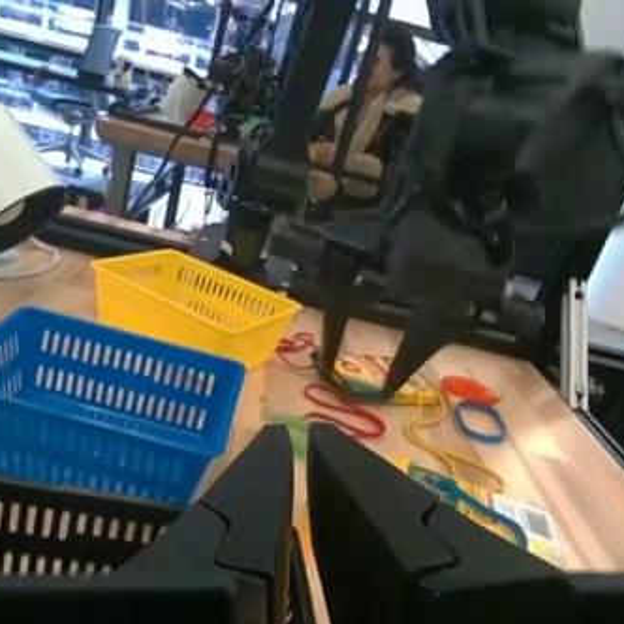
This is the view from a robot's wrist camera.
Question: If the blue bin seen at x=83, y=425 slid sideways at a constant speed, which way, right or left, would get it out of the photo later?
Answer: right

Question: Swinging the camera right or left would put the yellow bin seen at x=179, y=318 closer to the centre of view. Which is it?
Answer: left

